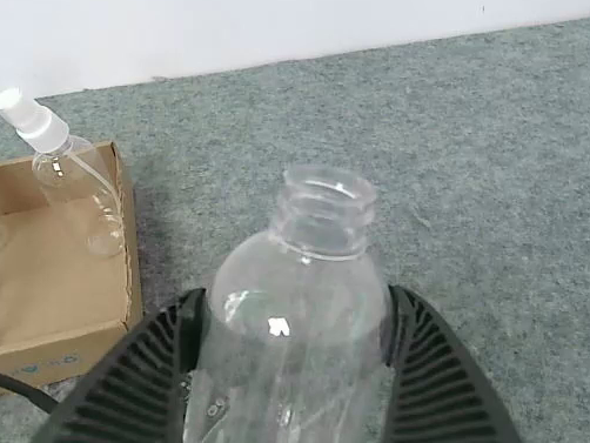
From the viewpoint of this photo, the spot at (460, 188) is 16.4 in away.
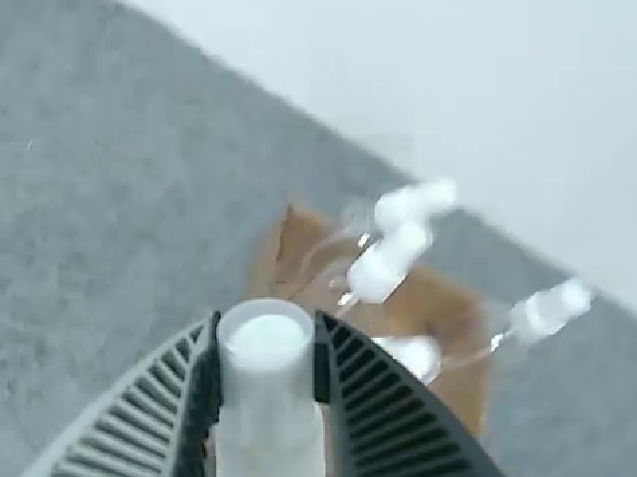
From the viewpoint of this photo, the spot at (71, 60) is 15.1 in away.
